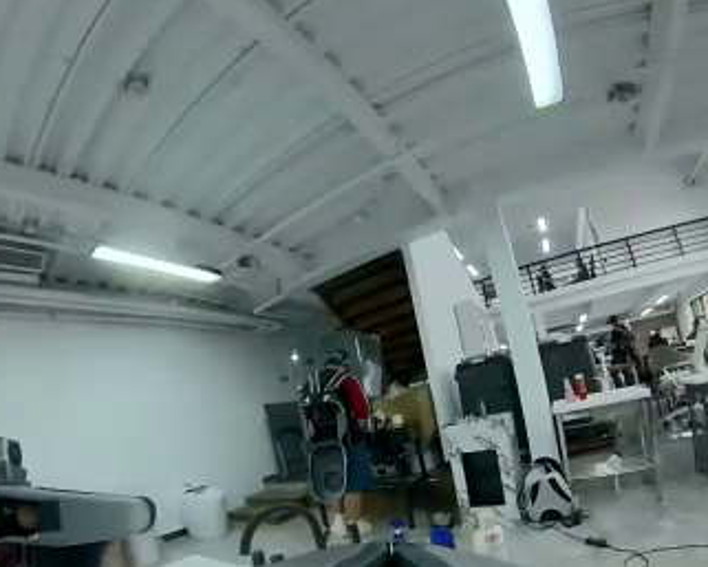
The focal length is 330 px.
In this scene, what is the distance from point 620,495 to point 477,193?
8.897 feet

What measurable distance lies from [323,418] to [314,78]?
6.824 ft

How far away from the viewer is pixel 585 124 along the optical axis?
225.5 cm

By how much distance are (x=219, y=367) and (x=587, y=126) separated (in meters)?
4.611

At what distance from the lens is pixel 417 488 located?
2539 millimetres

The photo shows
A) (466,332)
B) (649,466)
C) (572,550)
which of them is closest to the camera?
(572,550)

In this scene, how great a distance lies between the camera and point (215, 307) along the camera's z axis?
4.070m

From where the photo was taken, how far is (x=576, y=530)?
53.45 inches

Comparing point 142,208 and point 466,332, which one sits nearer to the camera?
point 142,208

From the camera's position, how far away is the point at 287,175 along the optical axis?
8.350 ft

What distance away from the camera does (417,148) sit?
2204 millimetres

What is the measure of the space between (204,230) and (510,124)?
254.1 cm

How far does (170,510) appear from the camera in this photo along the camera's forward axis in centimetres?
280.9

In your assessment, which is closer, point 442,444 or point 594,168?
point 594,168

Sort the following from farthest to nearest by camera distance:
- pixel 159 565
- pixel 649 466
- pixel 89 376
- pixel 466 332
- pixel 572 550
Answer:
pixel 466 332
pixel 89 376
pixel 159 565
pixel 649 466
pixel 572 550

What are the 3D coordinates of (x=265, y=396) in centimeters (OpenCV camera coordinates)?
(-125.9, 151.7, 441.3)

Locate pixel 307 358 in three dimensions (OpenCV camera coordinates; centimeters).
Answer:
(-71.8, 111.5, 496.5)

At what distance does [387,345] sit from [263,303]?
168.2 centimetres

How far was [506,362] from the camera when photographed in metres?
2.655

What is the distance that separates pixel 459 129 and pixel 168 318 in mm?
3485

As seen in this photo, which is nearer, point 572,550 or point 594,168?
point 572,550

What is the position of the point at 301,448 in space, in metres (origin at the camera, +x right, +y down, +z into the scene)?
(-0.777, 2.222, 4.171)

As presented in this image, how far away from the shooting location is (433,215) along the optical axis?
3010 mm
